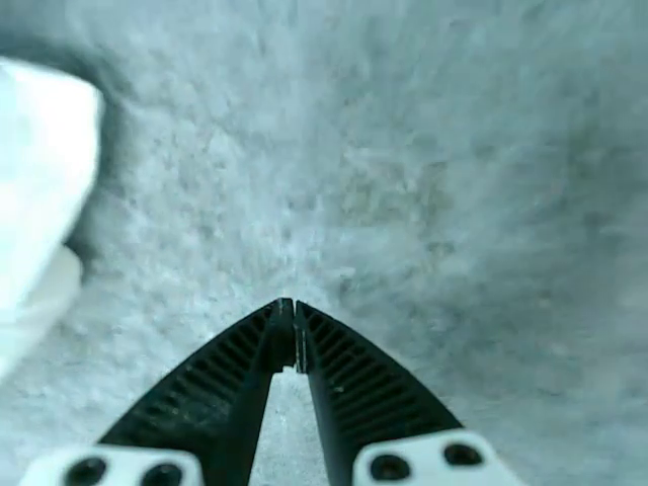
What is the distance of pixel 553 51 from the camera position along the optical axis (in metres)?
0.117

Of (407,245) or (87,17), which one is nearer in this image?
(87,17)

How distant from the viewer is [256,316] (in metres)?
0.114

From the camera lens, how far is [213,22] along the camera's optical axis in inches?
4.51

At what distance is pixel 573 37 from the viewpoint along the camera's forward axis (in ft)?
0.380

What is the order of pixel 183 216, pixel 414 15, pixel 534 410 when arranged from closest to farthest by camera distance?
pixel 414 15 → pixel 183 216 → pixel 534 410

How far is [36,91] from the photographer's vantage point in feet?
0.375

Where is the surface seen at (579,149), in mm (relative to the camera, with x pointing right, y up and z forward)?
(74, 24, 128)

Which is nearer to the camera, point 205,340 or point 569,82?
point 569,82

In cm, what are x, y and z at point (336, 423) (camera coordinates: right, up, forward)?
(0.4, -3.4, 8.4)

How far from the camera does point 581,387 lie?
16.9cm

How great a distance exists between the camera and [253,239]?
142 millimetres

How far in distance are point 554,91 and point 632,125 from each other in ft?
0.081

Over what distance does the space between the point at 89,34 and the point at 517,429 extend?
197 mm

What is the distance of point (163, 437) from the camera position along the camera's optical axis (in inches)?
3.17

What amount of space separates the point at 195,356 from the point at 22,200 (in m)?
0.061

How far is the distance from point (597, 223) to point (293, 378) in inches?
4.39

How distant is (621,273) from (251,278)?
4.62 inches

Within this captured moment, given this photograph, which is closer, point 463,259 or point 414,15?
point 414,15

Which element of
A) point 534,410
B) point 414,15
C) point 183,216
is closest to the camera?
point 414,15

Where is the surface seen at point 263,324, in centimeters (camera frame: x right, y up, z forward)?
(-1.2, -2.2, 11.4)

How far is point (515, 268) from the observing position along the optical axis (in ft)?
0.476

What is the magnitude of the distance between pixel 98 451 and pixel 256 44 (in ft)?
0.313
